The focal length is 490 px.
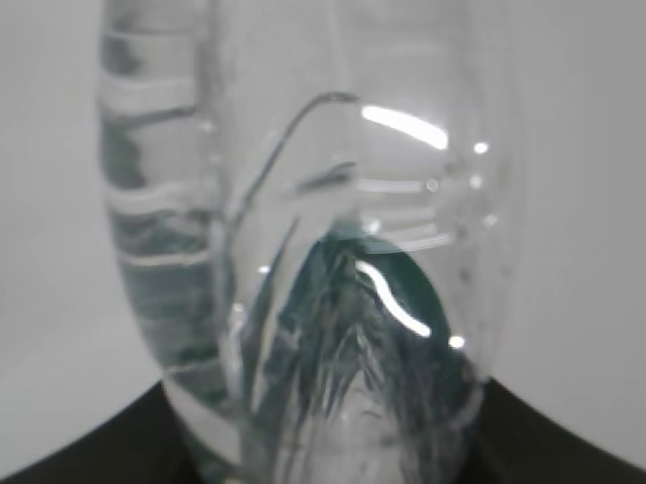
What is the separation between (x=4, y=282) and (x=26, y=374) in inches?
2.04

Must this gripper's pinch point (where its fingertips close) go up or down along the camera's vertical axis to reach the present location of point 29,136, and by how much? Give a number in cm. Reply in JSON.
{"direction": "up", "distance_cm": 7.0}

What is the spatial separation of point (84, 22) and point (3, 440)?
0.757ft

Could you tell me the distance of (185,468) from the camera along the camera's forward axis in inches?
2.56

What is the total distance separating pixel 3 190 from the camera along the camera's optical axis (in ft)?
0.79

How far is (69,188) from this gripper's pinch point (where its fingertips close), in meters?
0.23

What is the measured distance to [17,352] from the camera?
0.830ft

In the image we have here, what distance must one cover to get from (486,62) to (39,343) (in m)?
0.33

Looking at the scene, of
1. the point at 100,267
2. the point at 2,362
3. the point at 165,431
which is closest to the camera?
the point at 165,431

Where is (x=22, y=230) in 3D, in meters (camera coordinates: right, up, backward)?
(-0.154, -0.003, -0.254)

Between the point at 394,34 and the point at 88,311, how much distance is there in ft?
0.89

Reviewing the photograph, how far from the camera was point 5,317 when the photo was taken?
0.24 meters

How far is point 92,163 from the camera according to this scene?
0.997 feet

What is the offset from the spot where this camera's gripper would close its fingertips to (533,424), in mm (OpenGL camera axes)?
(31, -4, 49)

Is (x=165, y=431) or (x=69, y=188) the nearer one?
(x=165, y=431)

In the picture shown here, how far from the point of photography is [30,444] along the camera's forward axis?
26.3cm

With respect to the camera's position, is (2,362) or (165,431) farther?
(2,362)

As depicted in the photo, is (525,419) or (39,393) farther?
(39,393)

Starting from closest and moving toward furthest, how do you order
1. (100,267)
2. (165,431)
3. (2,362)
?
(165,431) < (2,362) < (100,267)

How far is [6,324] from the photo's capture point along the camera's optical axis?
246mm

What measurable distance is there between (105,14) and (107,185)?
105 mm

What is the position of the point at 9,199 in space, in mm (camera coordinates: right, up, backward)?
(-155, 12, -245)

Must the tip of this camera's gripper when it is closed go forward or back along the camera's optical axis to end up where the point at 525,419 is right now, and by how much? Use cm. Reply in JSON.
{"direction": "back", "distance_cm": 4.8}

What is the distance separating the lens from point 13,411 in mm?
251

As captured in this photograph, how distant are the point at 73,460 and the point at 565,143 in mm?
352

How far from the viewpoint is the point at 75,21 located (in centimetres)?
28.5

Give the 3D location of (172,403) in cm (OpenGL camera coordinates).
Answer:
(-2.4, -2.9, -8.0)
